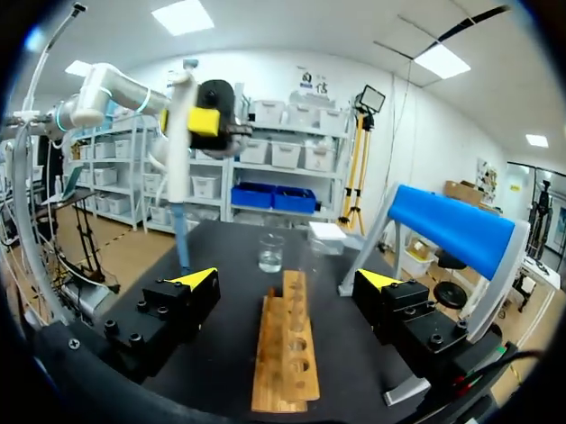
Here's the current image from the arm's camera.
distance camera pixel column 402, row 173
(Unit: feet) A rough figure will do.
8
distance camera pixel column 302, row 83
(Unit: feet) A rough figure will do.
7
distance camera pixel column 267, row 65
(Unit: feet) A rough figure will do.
6
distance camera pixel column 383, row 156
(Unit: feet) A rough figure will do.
7
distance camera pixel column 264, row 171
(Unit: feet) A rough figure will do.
8
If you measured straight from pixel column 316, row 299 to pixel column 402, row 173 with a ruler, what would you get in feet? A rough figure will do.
9
